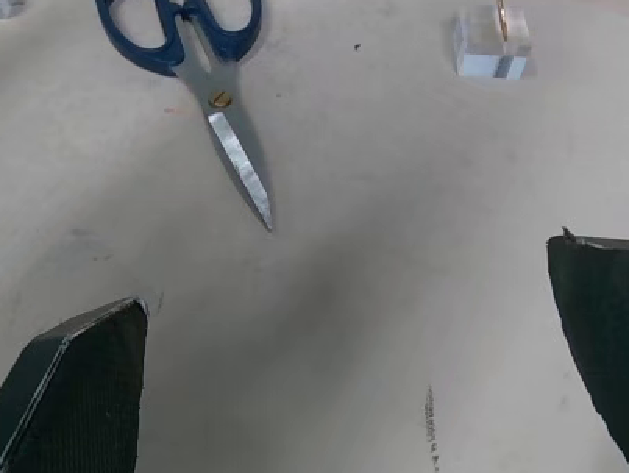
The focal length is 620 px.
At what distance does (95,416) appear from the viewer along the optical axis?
0.077 metres

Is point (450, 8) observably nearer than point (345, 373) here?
No

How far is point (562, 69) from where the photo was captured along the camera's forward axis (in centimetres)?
29.3

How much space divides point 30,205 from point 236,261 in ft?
0.262

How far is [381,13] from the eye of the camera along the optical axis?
0.305 m

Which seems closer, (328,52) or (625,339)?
(625,339)

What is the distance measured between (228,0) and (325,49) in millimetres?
57

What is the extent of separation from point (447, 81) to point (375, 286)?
0.377 ft

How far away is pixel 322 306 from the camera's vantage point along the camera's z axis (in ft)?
0.686

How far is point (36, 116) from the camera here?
246mm

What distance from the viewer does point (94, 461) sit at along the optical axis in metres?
0.075

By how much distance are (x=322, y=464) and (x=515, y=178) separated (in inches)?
5.51

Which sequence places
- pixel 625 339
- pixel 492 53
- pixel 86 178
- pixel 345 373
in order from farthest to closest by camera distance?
pixel 492 53 > pixel 86 178 > pixel 345 373 > pixel 625 339

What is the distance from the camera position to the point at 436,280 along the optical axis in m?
0.220

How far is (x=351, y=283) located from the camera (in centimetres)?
21.6

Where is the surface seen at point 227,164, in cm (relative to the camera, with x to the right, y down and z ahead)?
(-3.4, -2.8, 24.1)

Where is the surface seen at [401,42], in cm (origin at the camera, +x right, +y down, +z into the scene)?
(4.1, -9.1, 29.3)

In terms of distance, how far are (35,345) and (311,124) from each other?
195 mm

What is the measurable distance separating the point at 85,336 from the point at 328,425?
0.395 feet

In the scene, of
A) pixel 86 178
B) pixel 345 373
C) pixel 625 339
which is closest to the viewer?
pixel 625 339

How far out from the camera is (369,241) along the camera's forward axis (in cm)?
22.7

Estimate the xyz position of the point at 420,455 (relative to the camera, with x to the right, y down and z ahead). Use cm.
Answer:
(3.2, 6.5, 18.3)

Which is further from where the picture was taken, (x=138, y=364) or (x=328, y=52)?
(x=328, y=52)
